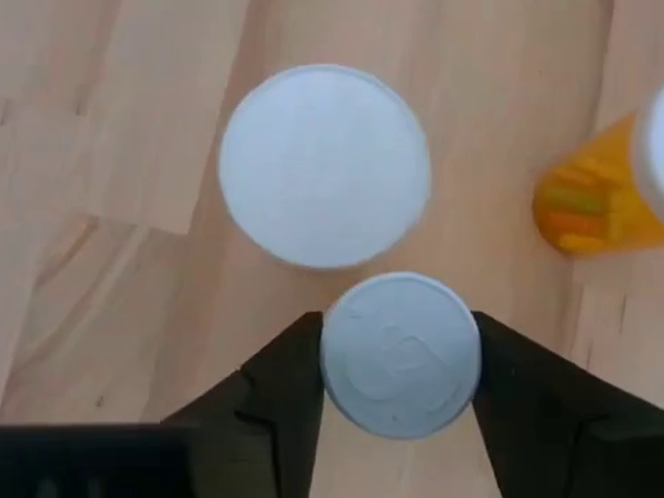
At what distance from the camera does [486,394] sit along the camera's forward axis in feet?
0.291

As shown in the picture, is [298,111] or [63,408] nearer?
[298,111]

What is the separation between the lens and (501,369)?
0.268ft

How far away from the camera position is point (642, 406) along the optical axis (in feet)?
0.197

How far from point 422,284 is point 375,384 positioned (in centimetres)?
2.3

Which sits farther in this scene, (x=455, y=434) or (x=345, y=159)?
(x=455, y=434)

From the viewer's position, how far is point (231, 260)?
0.539 ft

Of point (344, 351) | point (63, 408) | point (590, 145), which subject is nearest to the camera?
point (344, 351)

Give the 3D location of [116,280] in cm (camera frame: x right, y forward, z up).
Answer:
(-7.6, 16.3, -1.1)

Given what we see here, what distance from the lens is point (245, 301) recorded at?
0.163m

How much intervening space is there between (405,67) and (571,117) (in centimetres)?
6.8

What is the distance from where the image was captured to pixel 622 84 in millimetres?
173

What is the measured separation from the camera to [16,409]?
6.27 inches

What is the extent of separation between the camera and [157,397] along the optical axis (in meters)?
0.162

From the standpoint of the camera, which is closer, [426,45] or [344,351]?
[344,351]

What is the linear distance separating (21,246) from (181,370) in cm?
7.1

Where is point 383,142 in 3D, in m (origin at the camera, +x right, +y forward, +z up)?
(0.012, 0.102, 0.024)

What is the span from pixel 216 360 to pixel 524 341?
0.369 feet

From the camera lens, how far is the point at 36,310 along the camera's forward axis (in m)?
0.162

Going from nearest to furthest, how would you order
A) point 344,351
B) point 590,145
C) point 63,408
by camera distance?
point 344,351 → point 590,145 → point 63,408

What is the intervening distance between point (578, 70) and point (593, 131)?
2.6cm

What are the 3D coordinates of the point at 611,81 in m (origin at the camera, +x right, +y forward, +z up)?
(0.112, 0.173, 0.067)
